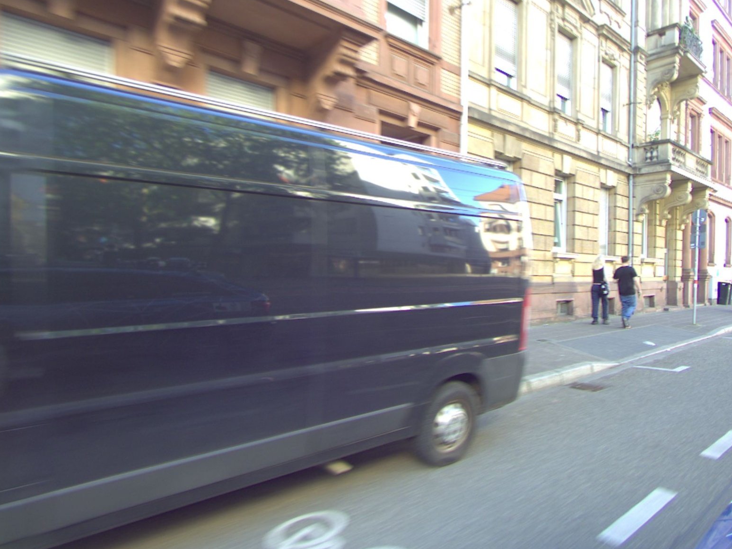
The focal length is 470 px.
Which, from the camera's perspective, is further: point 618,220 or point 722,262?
point 722,262

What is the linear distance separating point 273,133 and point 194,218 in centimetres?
67

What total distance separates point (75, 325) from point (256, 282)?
0.88 m

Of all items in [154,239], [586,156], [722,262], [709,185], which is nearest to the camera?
[154,239]

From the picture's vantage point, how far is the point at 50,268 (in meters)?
2.03

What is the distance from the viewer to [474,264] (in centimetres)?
376

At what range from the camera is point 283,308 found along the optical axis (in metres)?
2.72

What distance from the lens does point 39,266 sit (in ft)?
6.59

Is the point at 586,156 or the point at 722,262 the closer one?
the point at 586,156

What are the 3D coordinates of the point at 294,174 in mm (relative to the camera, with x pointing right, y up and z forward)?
(-417, 564, 2747)

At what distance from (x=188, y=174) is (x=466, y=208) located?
7.05ft

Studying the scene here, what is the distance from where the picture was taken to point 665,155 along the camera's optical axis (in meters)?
14.7

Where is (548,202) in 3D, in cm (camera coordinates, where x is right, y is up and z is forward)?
(468, 177, 1202)

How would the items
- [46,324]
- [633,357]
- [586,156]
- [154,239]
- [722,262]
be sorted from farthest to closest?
[722,262] > [586,156] > [633,357] > [154,239] > [46,324]

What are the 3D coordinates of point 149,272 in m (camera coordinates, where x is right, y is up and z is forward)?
(-1.05, 0.01, 2.29)

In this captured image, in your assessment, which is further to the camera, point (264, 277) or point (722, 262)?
point (722, 262)

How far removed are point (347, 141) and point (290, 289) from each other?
3.23 ft

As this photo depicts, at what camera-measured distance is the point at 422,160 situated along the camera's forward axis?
3341 mm

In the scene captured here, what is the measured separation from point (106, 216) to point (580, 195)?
13322mm

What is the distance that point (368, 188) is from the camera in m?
3.09

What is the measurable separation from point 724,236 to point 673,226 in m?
6.76

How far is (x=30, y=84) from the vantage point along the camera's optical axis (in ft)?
6.53

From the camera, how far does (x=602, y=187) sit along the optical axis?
1425 cm
